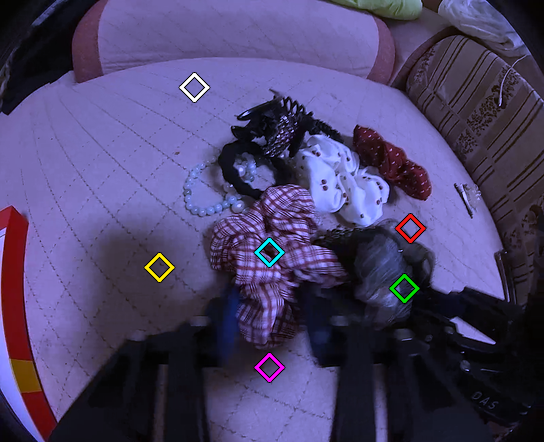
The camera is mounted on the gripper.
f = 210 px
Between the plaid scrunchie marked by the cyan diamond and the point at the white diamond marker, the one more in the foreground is the plaid scrunchie marked by the cyan diamond.
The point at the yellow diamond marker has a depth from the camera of 11.7 cm.
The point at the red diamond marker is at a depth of 17.9 cm.
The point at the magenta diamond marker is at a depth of 10.5 cm.
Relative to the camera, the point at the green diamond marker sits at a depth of 9.7 cm.
